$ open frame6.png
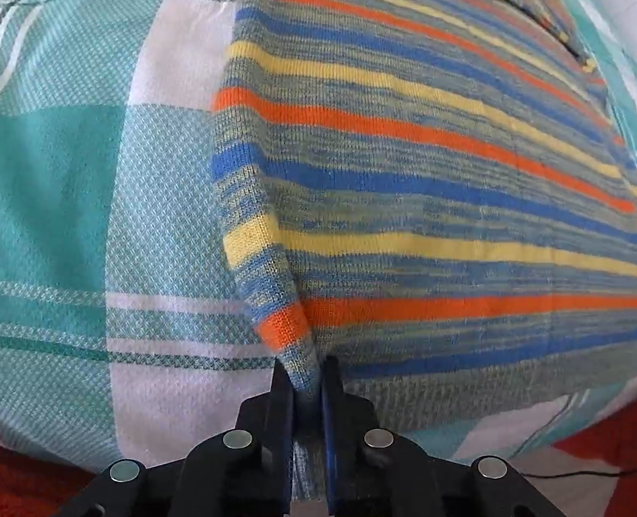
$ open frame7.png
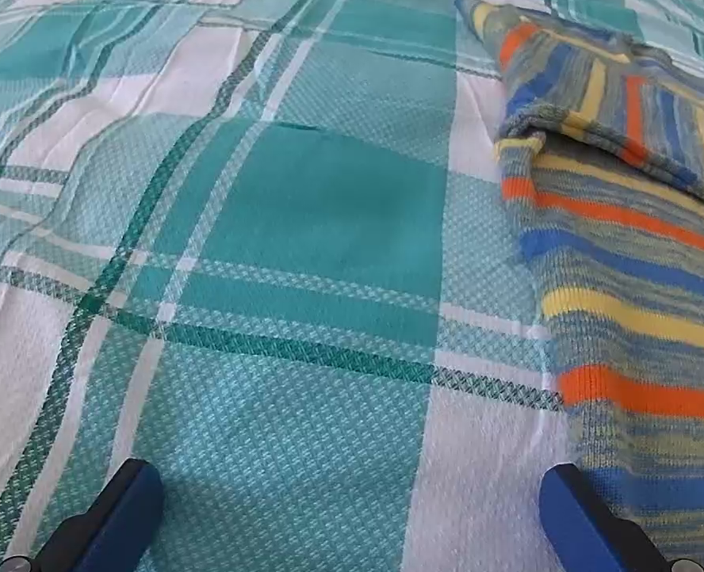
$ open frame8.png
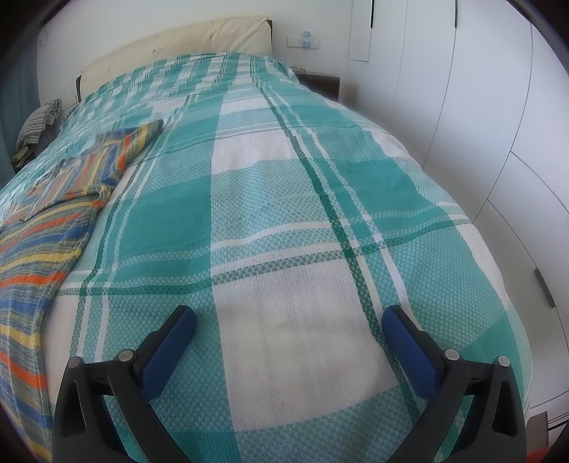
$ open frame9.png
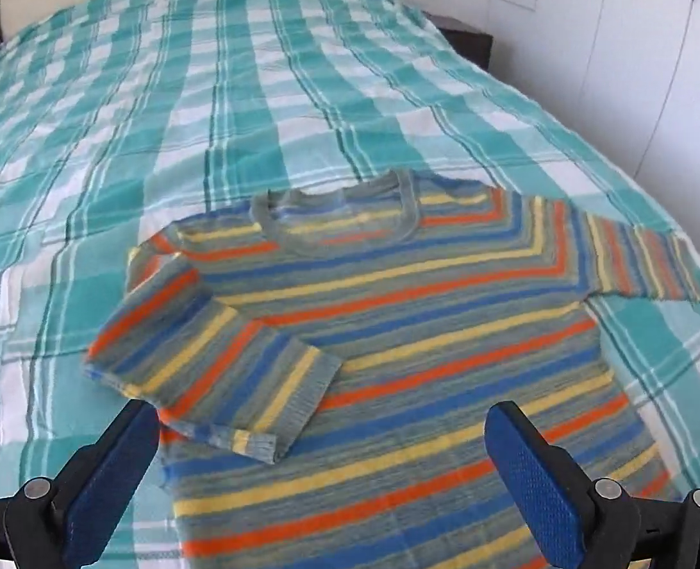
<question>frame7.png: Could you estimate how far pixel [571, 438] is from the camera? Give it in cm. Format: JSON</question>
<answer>{"answer_cm": 10.9}</answer>
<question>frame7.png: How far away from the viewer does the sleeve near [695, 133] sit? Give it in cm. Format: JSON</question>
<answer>{"answer_cm": 23.6}</answer>
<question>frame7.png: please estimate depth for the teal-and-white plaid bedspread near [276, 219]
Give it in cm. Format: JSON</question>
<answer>{"answer_cm": 14.7}</answer>
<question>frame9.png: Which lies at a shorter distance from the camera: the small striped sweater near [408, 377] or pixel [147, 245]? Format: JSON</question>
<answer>{"answer": "small striped sweater near [408, 377]"}</answer>
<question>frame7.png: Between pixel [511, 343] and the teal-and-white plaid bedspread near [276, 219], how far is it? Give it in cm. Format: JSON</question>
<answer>{"answer_cm": 7.8}</answer>
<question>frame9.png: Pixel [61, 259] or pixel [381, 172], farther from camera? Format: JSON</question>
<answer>{"answer": "pixel [381, 172]"}</answer>
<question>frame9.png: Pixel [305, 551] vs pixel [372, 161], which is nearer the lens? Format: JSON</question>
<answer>{"answer": "pixel [305, 551]"}</answer>
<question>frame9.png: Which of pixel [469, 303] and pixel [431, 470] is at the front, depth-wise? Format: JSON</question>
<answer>{"answer": "pixel [431, 470]"}</answer>
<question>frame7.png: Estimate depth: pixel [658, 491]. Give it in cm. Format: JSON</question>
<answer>{"answer_cm": 9.8}</answer>
